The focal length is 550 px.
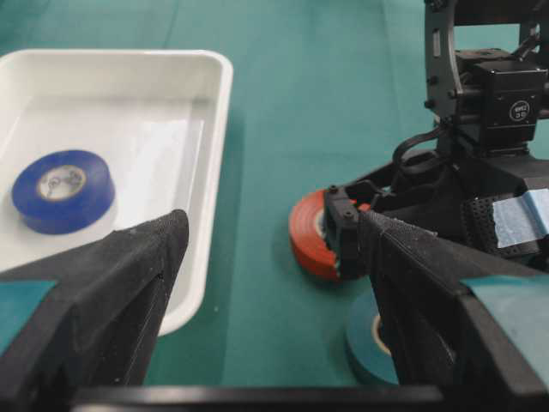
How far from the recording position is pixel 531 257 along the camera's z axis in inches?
8.69

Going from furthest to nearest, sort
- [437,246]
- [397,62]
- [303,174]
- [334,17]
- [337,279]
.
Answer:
[334,17] → [397,62] → [303,174] → [337,279] → [437,246]

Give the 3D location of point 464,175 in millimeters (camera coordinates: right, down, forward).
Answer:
(97, -13, 267)

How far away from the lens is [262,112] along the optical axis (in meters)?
0.519

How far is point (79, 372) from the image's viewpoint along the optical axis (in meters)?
0.092

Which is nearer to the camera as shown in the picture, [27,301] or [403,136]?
[27,301]

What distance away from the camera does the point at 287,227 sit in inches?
16.83

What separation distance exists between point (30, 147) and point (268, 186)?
0.219 m

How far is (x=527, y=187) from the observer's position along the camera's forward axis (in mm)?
220

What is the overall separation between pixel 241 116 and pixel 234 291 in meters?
0.191

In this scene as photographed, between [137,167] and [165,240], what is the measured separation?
344 mm

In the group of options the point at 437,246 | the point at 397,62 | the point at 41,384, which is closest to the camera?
the point at 41,384

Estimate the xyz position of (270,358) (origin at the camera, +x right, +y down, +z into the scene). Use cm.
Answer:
(0.3, 10.2, 35.6)

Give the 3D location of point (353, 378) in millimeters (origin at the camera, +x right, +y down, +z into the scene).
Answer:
(56, 112, 346)

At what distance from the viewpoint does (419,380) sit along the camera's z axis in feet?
0.401

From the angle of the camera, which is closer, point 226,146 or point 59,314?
point 59,314

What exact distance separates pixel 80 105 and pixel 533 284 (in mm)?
496

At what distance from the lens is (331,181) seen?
459 mm

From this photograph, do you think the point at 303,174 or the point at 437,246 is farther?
the point at 303,174

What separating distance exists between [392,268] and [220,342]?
9.86 inches

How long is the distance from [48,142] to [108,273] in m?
0.427

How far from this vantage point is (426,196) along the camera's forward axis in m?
0.284

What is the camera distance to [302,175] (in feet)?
1.522
